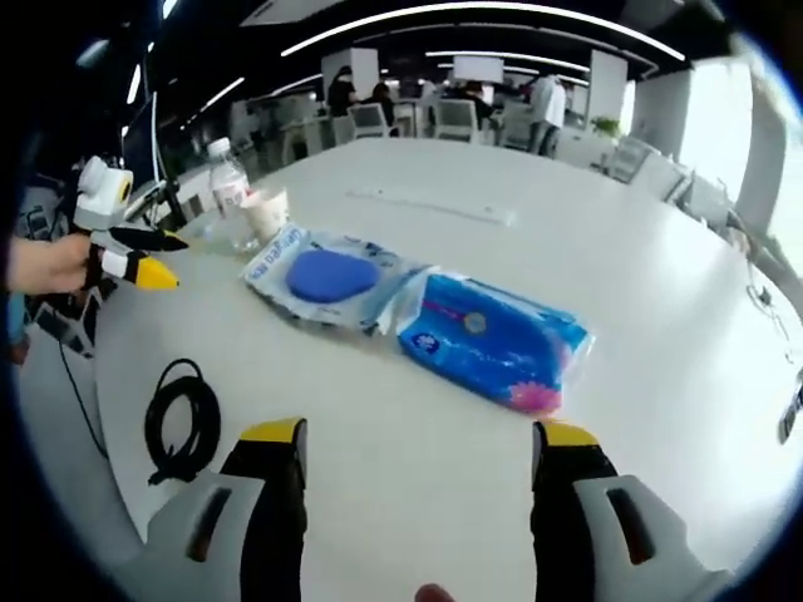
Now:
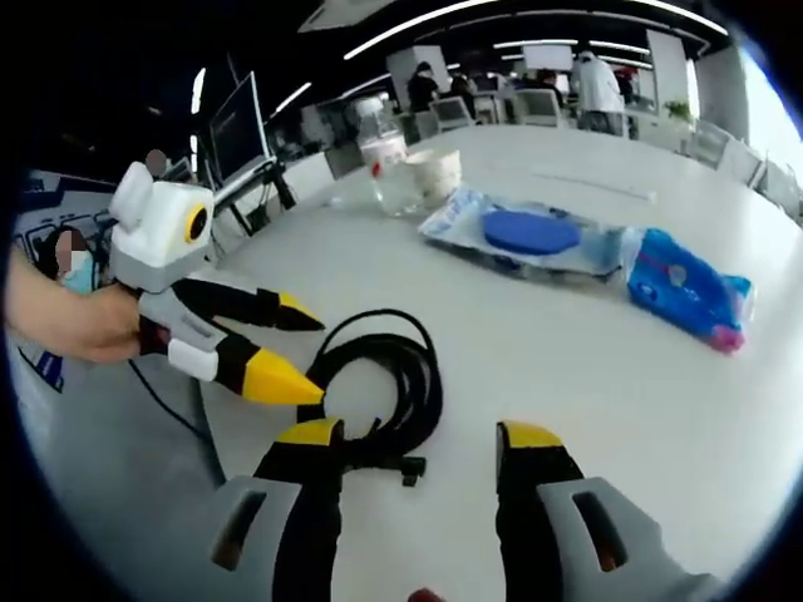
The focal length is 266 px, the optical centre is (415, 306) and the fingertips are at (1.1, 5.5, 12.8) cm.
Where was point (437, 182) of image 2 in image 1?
[262, 225]
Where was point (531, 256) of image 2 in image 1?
[313, 305]
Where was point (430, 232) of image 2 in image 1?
[250, 276]
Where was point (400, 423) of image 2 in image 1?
[189, 446]
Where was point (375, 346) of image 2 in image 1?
[184, 385]
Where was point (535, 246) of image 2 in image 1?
[321, 294]
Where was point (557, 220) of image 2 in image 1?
[368, 257]
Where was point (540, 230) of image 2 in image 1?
[337, 273]
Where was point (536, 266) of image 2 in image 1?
[308, 318]
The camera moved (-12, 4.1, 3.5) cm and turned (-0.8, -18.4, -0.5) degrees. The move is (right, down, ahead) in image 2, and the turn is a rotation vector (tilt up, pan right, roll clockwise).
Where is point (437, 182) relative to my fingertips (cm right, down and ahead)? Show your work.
Match in image 1: (262, 225)
Lens distortion: too large to triangulate
Estimated depth ≈ 29.4 cm
Right of the camera ≈ 2.6 cm
Down from the camera ≈ -14.9 cm
Offset = (right, down, depth) - fingertips = (2.6, -14.9, 29.4) - (1.1, 5.5, 12.8) = (1.5, -20.4, 16.6) cm
Between the fingers? no
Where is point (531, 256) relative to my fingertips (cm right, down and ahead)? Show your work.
Match in image 1: (313, 305)
Lens distortion: too large to triangulate
Estimated depth ≈ 22.2 cm
Right of the camera ≈ 10.5 cm
Down from the camera ≈ -4.5 cm
Offset = (right, down, depth) - fingertips = (10.5, -4.5, 22.2) - (1.1, 5.5, 12.8) = (9.4, -10.0, 9.4) cm
Between the fingers? no
